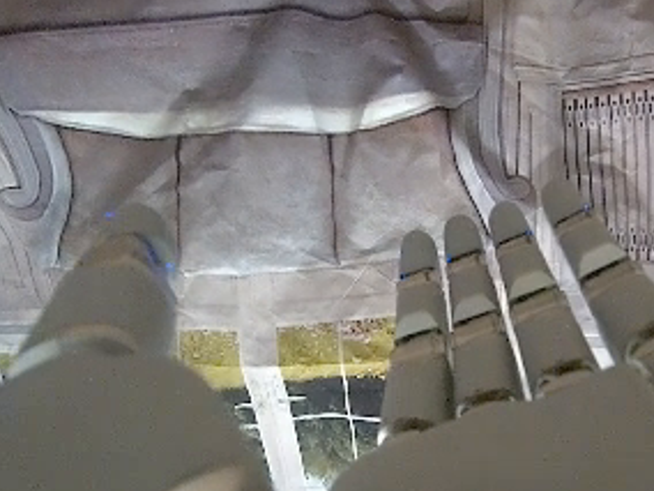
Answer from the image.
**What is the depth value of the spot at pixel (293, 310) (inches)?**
24.7

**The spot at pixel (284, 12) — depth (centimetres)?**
61.1

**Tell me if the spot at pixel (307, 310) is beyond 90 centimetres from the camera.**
no

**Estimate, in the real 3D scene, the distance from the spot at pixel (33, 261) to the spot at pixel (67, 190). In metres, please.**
0.106

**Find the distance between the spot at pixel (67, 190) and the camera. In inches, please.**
29.0

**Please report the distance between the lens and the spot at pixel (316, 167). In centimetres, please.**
63.4

